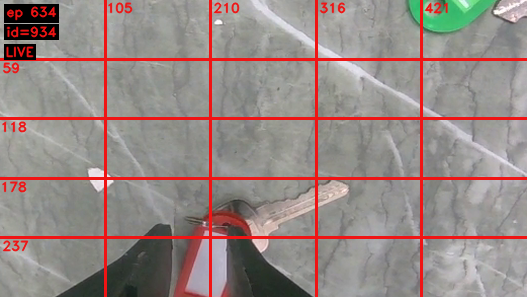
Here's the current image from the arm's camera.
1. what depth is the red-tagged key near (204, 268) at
16.9 cm
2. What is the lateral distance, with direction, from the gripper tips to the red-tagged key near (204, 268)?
right: 0.3 cm
